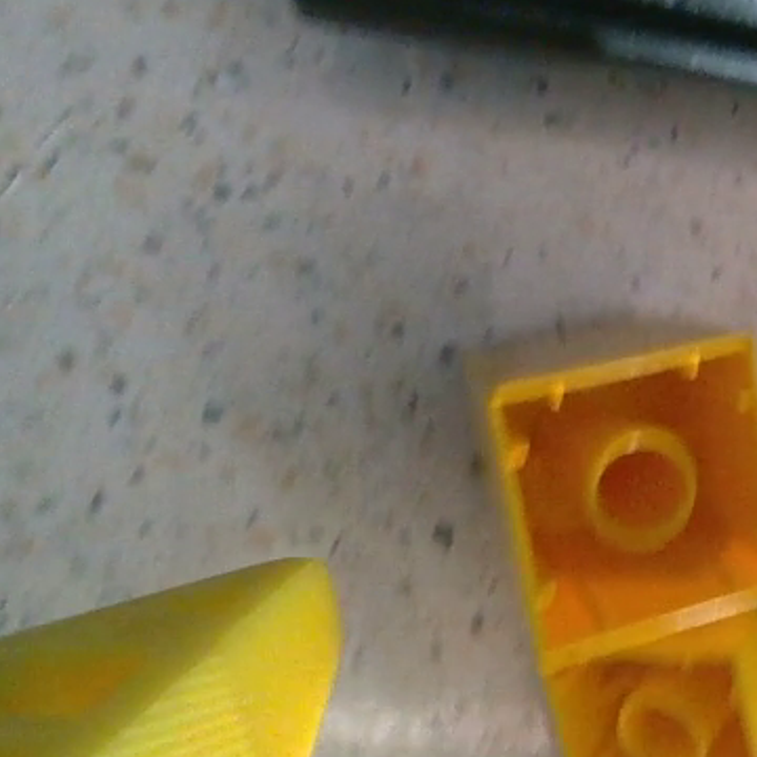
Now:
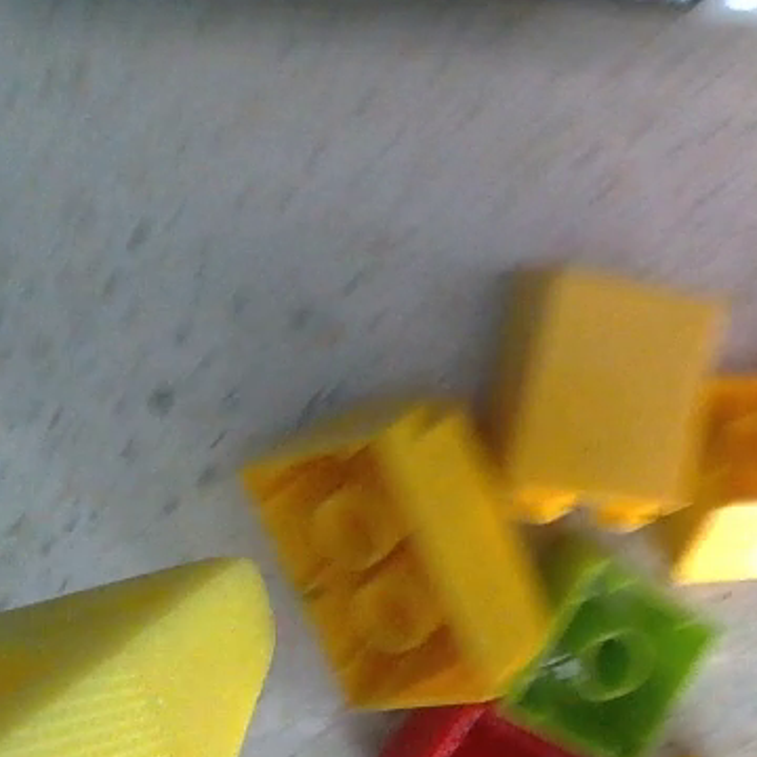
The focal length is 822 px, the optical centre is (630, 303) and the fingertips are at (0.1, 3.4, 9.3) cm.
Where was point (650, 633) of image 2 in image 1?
out of view
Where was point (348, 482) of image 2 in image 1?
[658, 676]
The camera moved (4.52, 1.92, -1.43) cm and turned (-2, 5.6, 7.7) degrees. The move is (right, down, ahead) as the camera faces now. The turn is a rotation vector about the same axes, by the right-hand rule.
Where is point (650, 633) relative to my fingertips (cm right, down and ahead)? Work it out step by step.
Same point in image 1: out of view, so can't triangulate
Estimated depth ≈ 15.6 cm
Right of the camera = (x - centre x) * depth / focal length = (650 - 630) * 15.6 / 822 = 0.4 cm
Down from the camera = (y - centre y) * depth / focal length = (633 - 303) * 15.6 / 822 = 6.3 cm
Offset = (right, down, depth) - fingertips = (0.4, 6.3, 15.6) - (0.1, 3.4, 9.3) = (0.3, 2.9, 6.3) cm
If I closed now, would that point be between the fingertips? no
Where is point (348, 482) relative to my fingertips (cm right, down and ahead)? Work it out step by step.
Same point in image 1: (658, 676)
Lens distortion: small
With the camera's turn undone = (658, 676) rotated by (2, -5.6, -7.7) degrees = (625, 640)
Parallax in x = 625 - 348 = 277 px
Pixels from centre = 625 - 630 = -5 px
Depth = (focal length * move right - pixels from centre * move ahead) / parallax = (822 * 4.52 - (-5) * (-1.43)) / 277 = (3715.44 - 7.15) / 277 = 3708.29 / 277 = 13.4 cm
Right of the camera = (x - centre x) * depth / focal length = (348 - 630) * 13.4 / 822 = -4.6 cm
Down from the camera = (y - centre y) * depth / focal length = (482 - 303) * 13.4 / 822 = 2.9 cm
Offset = (right, down, depth) - fingertips = (-4.6, 2.9, 13.4) - (0.1, 3.4, 9.3) = (-4.7, -0.5, 4.1) cm
If I closed now, would that point be between the fingertips? no
